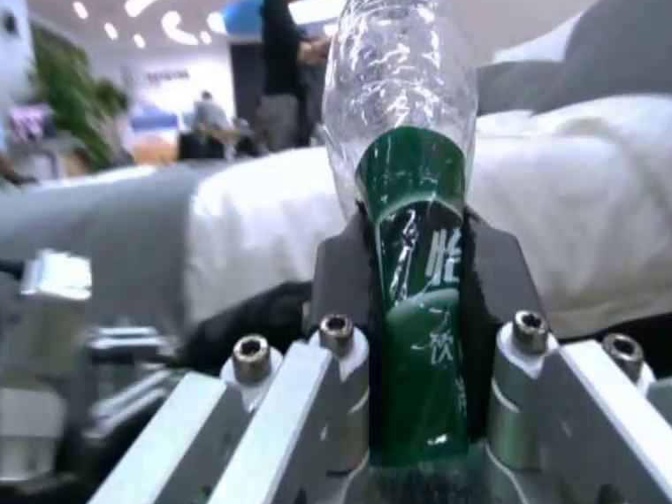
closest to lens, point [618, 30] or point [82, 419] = point [82, 419]
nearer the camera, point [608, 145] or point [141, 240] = point [141, 240]
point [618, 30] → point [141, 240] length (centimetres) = 108.0
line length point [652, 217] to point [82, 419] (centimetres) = 79.3
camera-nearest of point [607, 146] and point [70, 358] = point [70, 358]
